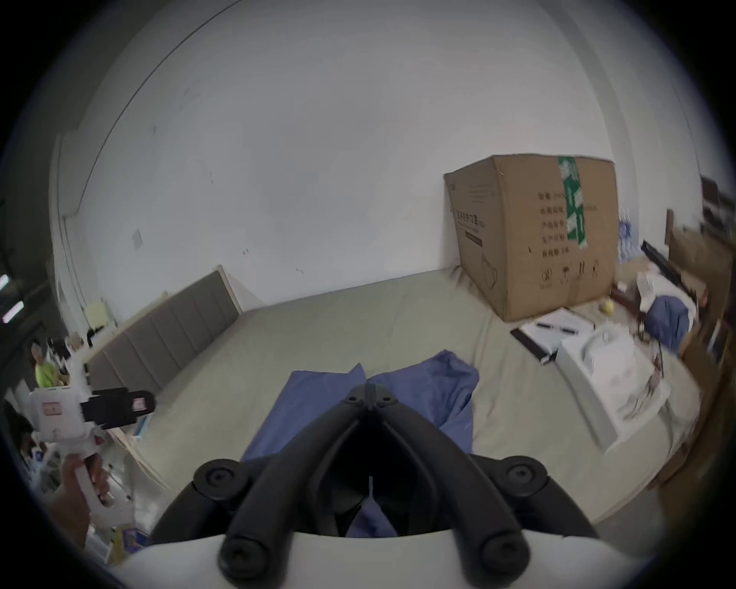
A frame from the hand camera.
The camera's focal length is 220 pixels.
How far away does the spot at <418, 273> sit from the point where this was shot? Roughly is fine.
120 cm from the camera.
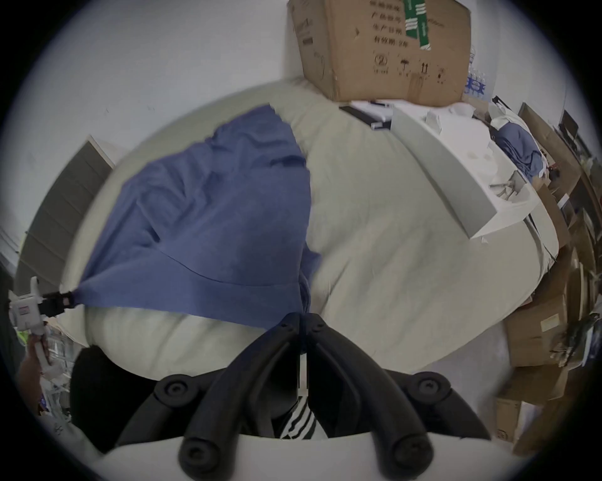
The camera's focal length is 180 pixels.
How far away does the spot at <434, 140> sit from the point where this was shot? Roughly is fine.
19 cm from the camera.
